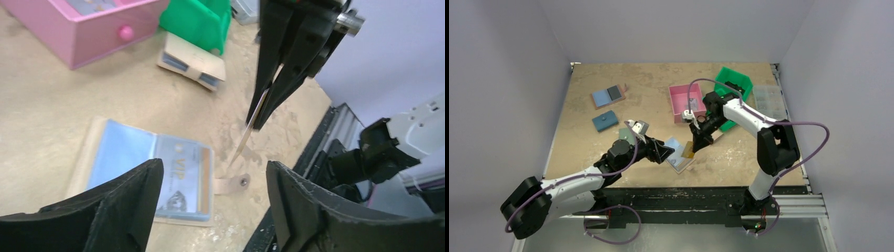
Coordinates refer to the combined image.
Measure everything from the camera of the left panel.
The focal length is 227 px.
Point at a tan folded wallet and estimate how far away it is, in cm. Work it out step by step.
Position in the image: (192, 63)
Edges: (163, 48), (226, 78)
Apparent size = sqrt((226 - 163)**2 + (78 - 48)**2) = 70 px
Real size ~ 10.5 cm
Distance from the camera = focal length * real size / apparent size = 227 * 10.5 / 70 = 34.0 cm
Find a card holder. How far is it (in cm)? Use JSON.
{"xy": [131, 157], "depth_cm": 25.0}
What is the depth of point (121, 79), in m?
0.300
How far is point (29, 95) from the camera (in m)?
0.231
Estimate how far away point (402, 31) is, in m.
0.536
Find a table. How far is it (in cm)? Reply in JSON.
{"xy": [63, 105], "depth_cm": 24.5}
